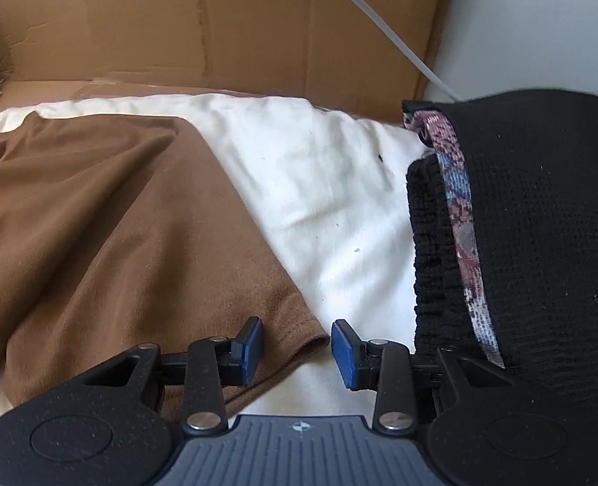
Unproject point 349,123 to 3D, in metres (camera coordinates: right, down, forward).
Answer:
(0.043, -0.101, 0.261)

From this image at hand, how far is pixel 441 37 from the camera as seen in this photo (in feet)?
0.727

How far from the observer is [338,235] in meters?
0.200

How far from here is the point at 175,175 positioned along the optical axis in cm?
19.5

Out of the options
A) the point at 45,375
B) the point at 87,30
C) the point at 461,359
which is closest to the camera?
the point at 461,359

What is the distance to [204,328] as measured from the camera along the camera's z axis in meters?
0.140

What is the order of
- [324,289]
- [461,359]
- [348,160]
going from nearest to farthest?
[461,359] < [324,289] < [348,160]

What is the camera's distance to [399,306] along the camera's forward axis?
0.576ft

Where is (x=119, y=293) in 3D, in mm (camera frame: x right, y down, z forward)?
(-88, 24, 141)

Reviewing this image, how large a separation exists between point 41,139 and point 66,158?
8.3 centimetres

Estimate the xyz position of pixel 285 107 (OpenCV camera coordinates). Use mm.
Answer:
(-12, -118, 269)

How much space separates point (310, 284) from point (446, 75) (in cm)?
23.0

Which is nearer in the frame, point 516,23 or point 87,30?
point 516,23

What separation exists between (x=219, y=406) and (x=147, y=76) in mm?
406

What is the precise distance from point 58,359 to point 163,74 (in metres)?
0.338

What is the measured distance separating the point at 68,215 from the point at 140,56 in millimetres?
274

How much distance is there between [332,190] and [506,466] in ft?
0.645

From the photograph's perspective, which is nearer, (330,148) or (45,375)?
(45,375)

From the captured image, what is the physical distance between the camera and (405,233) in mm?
204

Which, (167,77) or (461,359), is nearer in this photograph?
(461,359)

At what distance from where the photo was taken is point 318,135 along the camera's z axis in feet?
0.810

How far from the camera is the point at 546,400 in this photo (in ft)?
0.166

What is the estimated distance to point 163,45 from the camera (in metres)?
0.303
